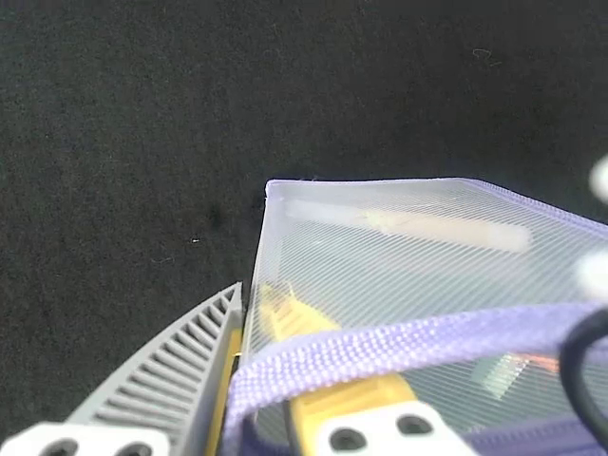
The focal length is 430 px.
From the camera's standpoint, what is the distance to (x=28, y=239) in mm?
280

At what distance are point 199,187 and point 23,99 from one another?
130mm

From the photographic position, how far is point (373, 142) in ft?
0.91

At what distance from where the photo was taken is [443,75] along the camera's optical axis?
276 mm

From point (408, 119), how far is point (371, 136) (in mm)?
25

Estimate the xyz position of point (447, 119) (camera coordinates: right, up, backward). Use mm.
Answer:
(93, 70, -276)

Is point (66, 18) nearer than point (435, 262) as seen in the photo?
No

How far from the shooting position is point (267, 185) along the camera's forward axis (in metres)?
0.27

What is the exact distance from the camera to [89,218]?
0.28m

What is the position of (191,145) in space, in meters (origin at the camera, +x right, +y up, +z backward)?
(-0.073, 0.054, -0.279)

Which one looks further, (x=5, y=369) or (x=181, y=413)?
(x=5, y=369)

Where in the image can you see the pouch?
(399, 275)

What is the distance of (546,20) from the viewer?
0.28 metres

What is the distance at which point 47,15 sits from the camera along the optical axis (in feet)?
0.93

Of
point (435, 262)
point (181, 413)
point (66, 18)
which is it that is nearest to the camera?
point (181, 413)

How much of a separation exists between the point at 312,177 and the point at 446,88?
10.3 centimetres

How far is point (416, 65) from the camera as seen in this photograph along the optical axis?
0.28 metres

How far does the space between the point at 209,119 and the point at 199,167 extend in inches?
1.26
